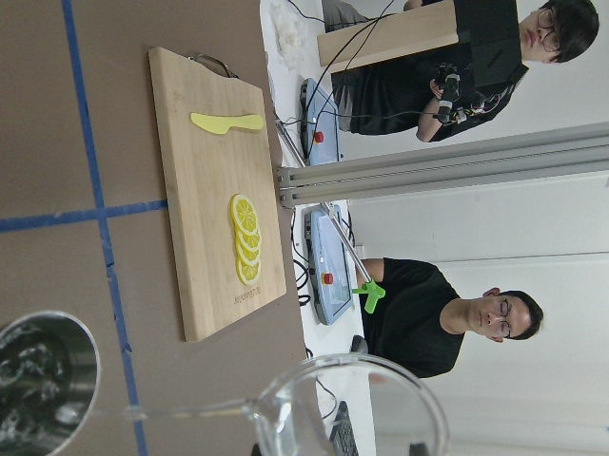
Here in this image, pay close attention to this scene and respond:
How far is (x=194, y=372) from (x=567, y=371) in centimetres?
252.0

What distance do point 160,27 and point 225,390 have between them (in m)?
0.45

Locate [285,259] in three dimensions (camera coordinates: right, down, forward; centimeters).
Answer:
(-3.3, 5.6, 74.2)

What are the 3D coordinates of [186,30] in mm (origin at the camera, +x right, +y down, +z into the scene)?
(-151, -248, 556)

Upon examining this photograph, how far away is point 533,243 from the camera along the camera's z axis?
93.14 inches

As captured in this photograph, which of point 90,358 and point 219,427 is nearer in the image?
point 90,358

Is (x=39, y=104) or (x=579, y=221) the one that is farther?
(x=579, y=221)

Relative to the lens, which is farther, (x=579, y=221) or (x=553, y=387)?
(x=553, y=387)

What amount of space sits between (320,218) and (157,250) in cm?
69.5

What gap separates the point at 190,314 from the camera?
1.626 ft

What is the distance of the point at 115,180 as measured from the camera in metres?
0.43

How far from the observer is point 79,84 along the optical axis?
40.0 cm

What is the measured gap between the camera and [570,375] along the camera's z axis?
2.39 meters

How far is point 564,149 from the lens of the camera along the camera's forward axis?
0.56 meters

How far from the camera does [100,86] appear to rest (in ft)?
1.39

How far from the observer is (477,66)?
1174 millimetres

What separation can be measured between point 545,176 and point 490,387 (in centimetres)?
234.4

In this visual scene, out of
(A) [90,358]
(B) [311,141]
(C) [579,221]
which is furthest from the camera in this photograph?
(C) [579,221]

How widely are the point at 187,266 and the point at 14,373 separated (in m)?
0.32

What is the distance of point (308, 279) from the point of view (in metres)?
1.09

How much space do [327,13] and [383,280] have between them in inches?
39.20

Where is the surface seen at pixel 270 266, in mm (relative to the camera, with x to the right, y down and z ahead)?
(-53, 61, 670)

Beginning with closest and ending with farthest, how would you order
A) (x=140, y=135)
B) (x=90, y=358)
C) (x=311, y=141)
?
(x=90, y=358) < (x=140, y=135) < (x=311, y=141)
